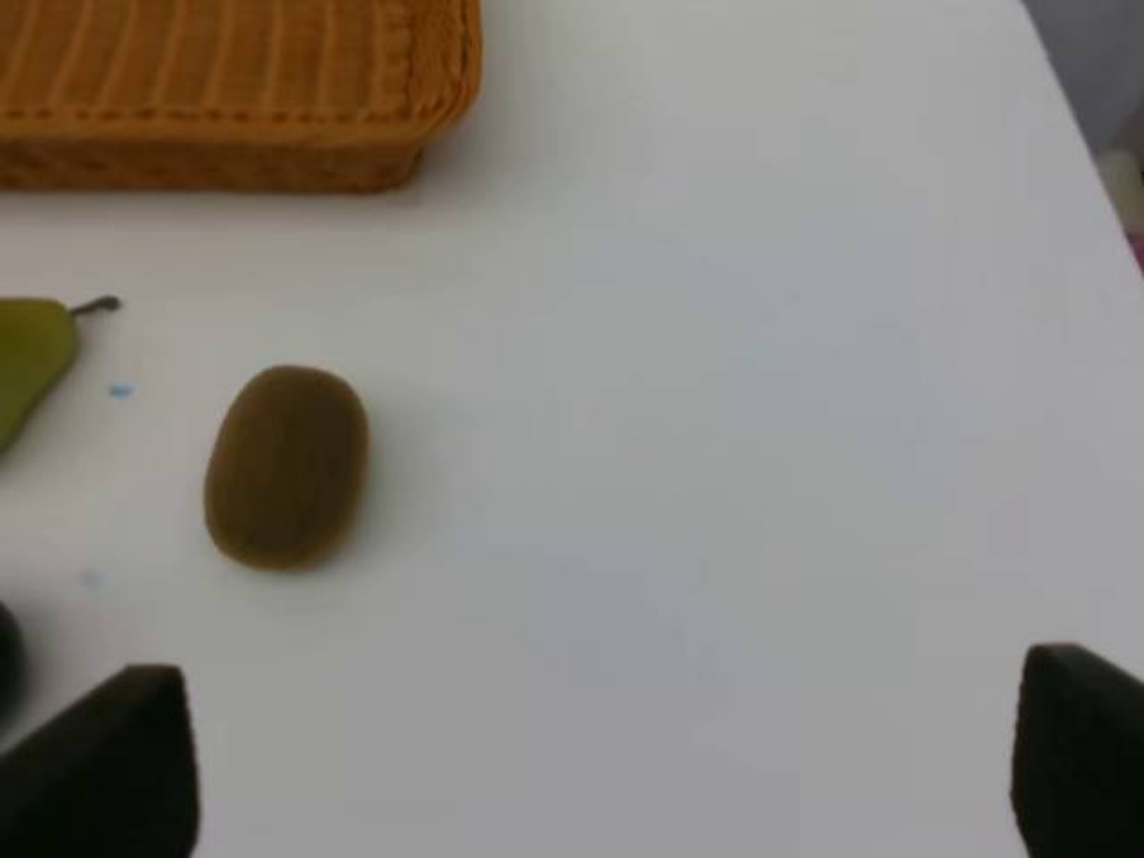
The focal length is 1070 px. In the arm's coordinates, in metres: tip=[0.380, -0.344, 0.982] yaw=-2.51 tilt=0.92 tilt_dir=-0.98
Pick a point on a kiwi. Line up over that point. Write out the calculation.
Kiwi: at (285, 467)
Where the gripper would land: below the picture
Error right in the picture ≈ -0.095 m
Error up in the picture ≈ 0.155 m
Picture right, in the arm's axes = (cos(yaw), sin(yaw)) = (cos(-2.51), sin(-2.51)) = (-0.807, -0.590)
Picture up, in the arm's axes = (-sin(yaw), cos(yaw)) = (0.590, -0.807)
Move = error right × picture right + error up × picture up = -0.095 × (-0.807, -0.590) + 0.155 × (0.590, -0.807) = (0.168, -0.069) m
Goal = tip + move = (0.380, -0.344) + (0.168, -0.069) = (0.548, -0.413) m
Length of the move = √(0.168² + (-0.069)²) = 0.182 m
Lined up before moving (within 0.02 m)? 0.182 ≥ 0.02, so no
